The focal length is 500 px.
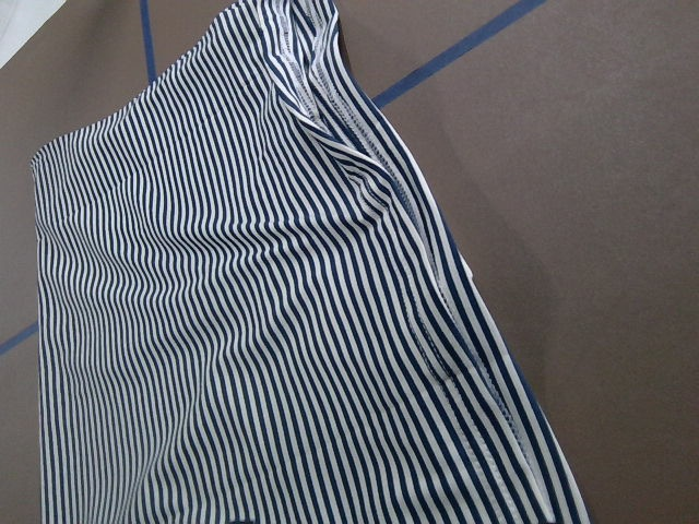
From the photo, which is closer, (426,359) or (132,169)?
(426,359)

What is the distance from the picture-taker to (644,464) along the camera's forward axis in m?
0.188

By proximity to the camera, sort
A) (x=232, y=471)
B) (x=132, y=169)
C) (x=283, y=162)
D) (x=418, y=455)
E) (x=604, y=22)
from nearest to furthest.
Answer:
(x=418, y=455) → (x=604, y=22) → (x=232, y=471) → (x=283, y=162) → (x=132, y=169)

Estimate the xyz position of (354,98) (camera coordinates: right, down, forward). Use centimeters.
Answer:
(0.2, -9.3, 29.0)

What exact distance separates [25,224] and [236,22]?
28.8 cm

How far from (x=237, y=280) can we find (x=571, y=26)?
9.07 inches

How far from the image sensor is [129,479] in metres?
0.315

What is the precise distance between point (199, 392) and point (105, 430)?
92 millimetres

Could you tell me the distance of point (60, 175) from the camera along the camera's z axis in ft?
1.527

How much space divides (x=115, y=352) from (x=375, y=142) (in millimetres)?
233

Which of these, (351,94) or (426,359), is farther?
(351,94)

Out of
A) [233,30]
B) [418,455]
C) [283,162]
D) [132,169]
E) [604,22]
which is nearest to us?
[418,455]

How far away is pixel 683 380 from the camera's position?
18.9 centimetres

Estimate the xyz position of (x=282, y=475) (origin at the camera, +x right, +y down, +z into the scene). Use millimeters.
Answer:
(-35, 110, 259)

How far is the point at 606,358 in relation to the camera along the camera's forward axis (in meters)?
0.205

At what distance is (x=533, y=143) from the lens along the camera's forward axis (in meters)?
0.248

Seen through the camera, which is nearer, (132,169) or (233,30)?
(233,30)

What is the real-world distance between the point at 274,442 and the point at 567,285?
16.6cm

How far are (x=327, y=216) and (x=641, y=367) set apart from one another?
0.540ft

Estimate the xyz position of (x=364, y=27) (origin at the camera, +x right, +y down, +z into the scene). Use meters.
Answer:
(0.009, -0.153, 0.332)

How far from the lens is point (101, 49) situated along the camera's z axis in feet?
1.689

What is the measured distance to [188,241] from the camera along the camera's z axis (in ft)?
1.142

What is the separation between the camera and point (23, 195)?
1.665 feet
